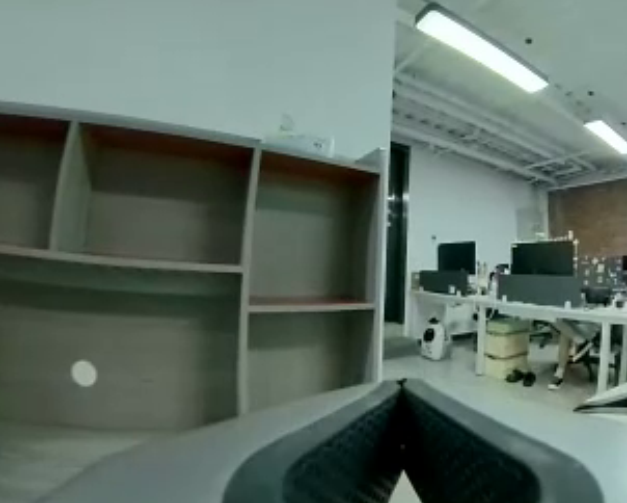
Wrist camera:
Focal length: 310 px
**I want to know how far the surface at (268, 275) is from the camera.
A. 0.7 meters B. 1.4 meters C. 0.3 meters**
A.

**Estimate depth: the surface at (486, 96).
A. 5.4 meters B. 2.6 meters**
B.

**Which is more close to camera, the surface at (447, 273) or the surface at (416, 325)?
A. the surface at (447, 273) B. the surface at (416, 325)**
A.

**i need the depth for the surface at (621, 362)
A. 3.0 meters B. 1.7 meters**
B.

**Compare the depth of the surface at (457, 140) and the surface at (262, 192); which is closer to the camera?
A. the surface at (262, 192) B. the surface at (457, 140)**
A.

